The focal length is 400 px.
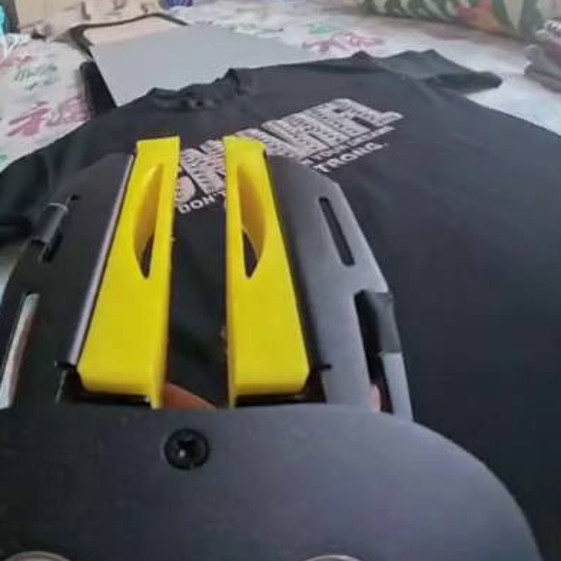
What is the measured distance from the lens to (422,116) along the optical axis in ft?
1.903

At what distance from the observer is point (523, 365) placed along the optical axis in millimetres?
298

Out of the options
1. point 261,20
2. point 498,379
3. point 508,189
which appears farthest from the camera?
point 261,20

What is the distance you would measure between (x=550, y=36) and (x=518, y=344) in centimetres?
79.1

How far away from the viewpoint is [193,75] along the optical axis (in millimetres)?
846

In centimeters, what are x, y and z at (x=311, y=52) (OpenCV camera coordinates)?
(9.9, -58.1, 93.4)

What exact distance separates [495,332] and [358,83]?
0.557m

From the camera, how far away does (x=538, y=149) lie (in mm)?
506

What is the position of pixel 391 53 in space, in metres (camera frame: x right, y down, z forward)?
(0.307, -0.548, 0.901)

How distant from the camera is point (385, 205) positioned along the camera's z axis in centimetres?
43.4

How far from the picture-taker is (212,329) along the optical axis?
0.335 m

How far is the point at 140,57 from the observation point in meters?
1.043

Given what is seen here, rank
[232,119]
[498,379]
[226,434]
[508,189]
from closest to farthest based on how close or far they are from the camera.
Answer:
[226,434], [498,379], [508,189], [232,119]

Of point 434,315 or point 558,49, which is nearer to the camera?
point 434,315

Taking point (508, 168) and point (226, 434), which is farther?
point (508, 168)

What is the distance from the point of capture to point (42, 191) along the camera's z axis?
472 mm

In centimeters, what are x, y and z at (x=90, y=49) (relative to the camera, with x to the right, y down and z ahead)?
(-71.9, -84.8, 122.4)

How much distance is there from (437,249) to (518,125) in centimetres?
34.6

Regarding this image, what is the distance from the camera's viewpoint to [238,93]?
0.695 metres

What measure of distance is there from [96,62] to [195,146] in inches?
32.43

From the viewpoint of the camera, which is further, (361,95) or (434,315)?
(361,95)

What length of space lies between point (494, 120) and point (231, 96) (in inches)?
18.38

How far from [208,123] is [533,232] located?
488 millimetres
